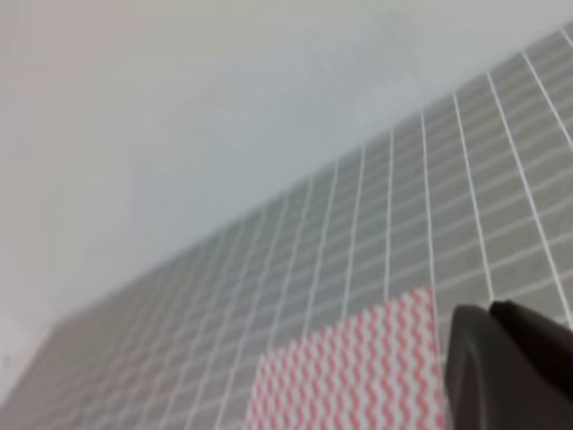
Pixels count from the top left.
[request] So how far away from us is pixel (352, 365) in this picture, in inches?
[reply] Maybe 17.4 in.
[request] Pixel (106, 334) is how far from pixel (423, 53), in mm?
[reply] They're about 601 mm apart.
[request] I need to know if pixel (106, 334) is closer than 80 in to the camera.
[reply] Yes
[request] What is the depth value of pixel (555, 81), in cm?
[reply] I'd estimate 54.1 cm.
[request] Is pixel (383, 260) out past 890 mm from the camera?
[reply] No
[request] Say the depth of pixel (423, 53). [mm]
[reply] Its depth is about 634 mm.
